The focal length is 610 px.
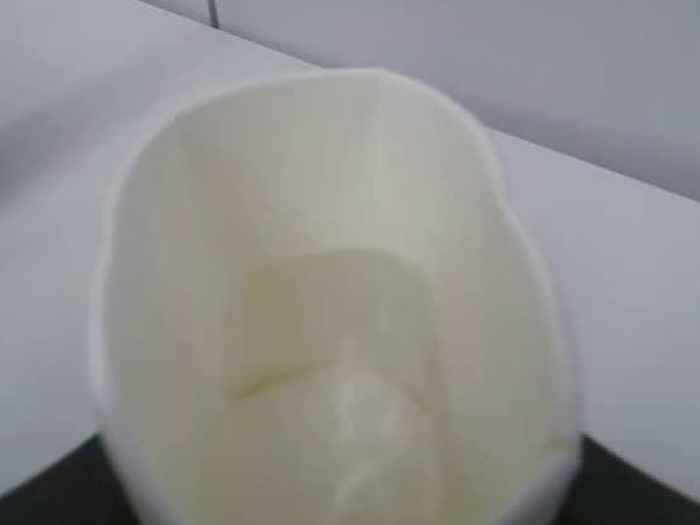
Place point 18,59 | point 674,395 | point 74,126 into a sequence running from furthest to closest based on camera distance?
point 18,59 > point 74,126 > point 674,395

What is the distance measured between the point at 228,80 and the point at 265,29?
0.180 feet

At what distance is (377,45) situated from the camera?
14.08 inches

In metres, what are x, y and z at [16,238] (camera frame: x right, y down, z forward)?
(-0.157, -0.011, 0.287)

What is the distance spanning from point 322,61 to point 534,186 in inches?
6.71

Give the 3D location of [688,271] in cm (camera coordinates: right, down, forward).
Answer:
(14.0, 0.3, 25.9)

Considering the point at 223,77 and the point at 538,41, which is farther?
the point at 223,77

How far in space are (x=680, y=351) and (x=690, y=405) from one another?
0.91 inches

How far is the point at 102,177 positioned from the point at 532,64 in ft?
0.746

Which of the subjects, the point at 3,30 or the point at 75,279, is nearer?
the point at 75,279

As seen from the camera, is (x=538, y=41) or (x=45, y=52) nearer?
(x=538, y=41)

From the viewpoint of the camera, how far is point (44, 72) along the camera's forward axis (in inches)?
15.36

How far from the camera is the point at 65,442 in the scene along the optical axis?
0.709 feet

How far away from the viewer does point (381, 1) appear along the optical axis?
13.28 inches

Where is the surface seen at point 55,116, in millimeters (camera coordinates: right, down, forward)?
(-173, -86, 355)

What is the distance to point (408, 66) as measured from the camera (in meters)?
0.354

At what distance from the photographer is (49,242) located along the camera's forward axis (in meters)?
0.284

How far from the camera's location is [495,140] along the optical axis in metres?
0.321

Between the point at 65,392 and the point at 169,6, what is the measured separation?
0.327 metres

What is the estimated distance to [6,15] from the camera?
0.449 m

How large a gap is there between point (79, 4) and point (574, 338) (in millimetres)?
429

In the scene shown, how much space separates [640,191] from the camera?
293 mm

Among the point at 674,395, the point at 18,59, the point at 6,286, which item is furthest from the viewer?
the point at 18,59
